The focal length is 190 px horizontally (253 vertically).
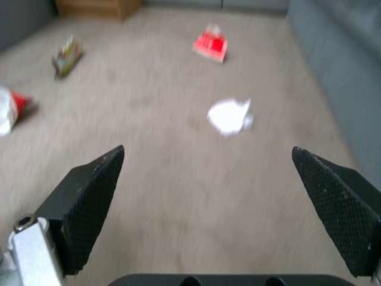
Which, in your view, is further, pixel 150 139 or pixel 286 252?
pixel 150 139

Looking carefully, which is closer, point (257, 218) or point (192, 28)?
point (257, 218)

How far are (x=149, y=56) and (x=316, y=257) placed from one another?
2.475 feet

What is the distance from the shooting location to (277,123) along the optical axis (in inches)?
21.13

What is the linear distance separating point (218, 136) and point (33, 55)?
0.852 m

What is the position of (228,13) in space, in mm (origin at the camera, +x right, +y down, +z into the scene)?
(238, -609, 1201)

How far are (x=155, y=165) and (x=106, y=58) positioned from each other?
54.0 centimetres

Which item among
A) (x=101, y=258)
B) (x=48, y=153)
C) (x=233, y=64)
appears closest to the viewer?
(x=101, y=258)

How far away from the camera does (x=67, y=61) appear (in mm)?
731

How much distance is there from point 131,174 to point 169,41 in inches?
24.87

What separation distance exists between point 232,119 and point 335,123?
0.890 feet

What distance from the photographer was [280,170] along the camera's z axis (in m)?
0.436

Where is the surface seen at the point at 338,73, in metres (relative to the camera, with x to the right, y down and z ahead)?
(0.380, -0.133, 0.490)

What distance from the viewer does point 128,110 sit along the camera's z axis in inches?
22.90

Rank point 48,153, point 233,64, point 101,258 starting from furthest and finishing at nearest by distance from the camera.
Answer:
1. point 233,64
2. point 48,153
3. point 101,258

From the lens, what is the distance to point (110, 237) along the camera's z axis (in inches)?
13.70

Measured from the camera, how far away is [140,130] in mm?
525

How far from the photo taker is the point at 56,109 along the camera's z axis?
593mm

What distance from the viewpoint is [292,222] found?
361 mm

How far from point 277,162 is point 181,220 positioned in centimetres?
25.0

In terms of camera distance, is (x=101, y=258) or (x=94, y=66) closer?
(x=101, y=258)

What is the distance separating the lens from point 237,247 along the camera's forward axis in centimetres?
33.4

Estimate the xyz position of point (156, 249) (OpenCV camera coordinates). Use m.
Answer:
(-0.059, 0.139, 0.335)
